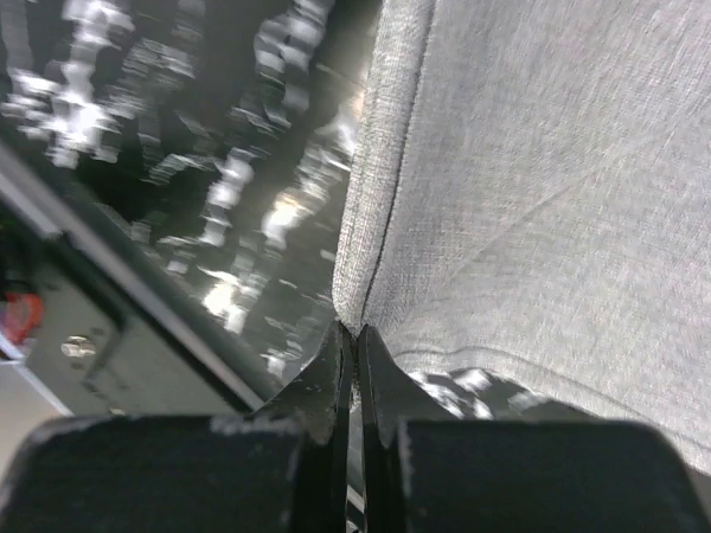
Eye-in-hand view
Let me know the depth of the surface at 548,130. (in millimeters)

175 millimeters.

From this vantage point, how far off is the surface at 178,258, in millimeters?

265 millimeters.

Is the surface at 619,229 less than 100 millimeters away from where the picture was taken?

No.

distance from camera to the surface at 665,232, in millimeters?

174 millimeters.

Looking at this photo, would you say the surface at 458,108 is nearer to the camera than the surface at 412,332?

Yes.

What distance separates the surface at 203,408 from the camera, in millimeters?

295 millimeters.

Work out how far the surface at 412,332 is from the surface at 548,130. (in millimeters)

98 millimeters.

